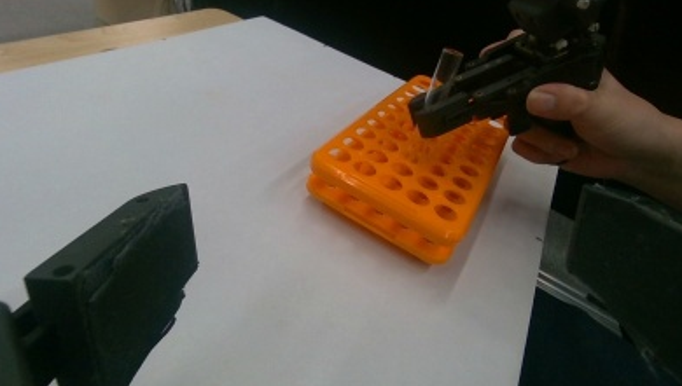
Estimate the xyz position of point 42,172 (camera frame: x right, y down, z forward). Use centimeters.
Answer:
(-21.7, -1.5, 27.1)

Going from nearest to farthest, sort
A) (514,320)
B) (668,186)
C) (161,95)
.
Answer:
(514,320)
(668,186)
(161,95)

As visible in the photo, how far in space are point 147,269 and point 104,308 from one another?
12 millimetres

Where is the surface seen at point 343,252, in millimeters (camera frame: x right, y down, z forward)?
(2, 44, 281)

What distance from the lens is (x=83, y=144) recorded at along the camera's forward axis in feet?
0.993

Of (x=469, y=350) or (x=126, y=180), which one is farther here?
(x=126, y=180)

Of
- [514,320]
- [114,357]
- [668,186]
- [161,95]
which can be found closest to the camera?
[114,357]

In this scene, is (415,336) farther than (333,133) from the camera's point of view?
No

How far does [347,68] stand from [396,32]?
0.666 metres

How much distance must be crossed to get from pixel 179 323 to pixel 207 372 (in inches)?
1.31

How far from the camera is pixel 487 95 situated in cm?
26.9

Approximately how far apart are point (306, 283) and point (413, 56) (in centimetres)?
100.1

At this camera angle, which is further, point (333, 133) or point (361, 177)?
point (333, 133)

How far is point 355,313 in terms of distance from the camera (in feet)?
0.803

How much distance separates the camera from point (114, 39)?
0.481 metres

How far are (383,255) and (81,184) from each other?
22.7cm

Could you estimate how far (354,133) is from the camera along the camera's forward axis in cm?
31.7

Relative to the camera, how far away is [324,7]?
121.5 centimetres

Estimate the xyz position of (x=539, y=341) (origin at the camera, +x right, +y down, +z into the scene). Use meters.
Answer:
(0.154, 0.116, 0.294)

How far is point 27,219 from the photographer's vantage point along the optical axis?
23.9cm

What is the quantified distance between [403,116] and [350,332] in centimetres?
21.2

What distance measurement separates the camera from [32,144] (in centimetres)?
28.9

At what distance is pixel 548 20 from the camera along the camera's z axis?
249 millimetres
